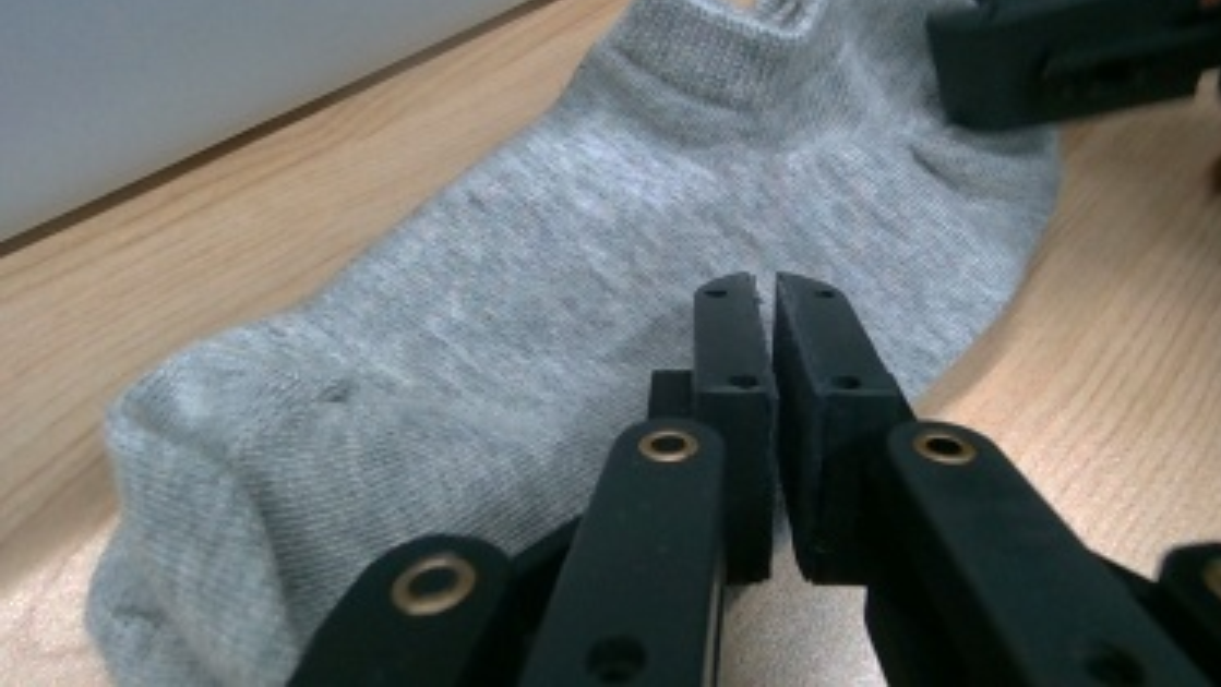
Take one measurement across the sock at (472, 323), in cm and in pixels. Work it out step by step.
Physical size ≈ 12.7 cm
Edges: (119, 481), (941, 114)
Apparent size = √((941 - 119)² + (481 - 114)²) = 900 px
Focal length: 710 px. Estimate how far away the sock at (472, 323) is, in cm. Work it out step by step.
Distance from the camera = focal length · physical size / apparent size = 710 · 12.7 / 900 = 10.0 cm
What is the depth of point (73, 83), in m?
0.09
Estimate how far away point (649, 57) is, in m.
0.11
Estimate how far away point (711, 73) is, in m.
0.11
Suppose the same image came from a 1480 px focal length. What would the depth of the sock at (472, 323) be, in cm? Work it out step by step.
Distance from the camera = focal length · physical size / apparent size = 1480 · 12.7 / 900 = 20.9 cm
